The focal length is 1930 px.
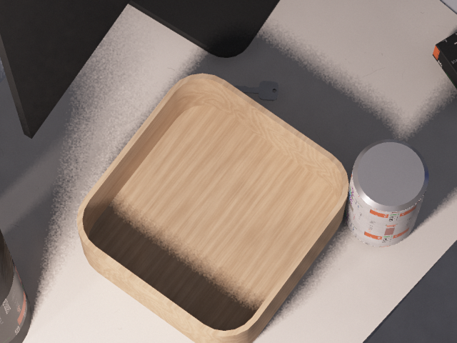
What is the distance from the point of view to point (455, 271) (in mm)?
2533

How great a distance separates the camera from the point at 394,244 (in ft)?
5.787

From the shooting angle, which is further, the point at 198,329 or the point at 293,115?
the point at 293,115

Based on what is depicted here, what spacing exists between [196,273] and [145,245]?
0.175ft

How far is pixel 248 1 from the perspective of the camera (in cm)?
183.3

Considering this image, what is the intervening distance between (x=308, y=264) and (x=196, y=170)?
13.9 centimetres

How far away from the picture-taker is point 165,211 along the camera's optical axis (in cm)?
177.7

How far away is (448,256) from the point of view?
2.539m

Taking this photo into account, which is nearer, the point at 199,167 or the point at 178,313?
the point at 178,313

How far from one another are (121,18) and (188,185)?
0.179 metres

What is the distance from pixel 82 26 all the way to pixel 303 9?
0.313 metres

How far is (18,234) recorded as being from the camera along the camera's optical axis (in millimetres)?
1774

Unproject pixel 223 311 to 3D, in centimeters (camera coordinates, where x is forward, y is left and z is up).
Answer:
(174.9, 0.4, -12.6)

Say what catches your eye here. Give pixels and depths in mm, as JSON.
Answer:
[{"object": "bin", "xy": [213, 211], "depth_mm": 1777}]

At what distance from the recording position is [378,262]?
5.794ft

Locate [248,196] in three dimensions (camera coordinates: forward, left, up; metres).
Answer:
(1.782, -0.019, -0.023)

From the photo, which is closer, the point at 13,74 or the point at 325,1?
the point at 13,74

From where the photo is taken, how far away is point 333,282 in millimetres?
1760
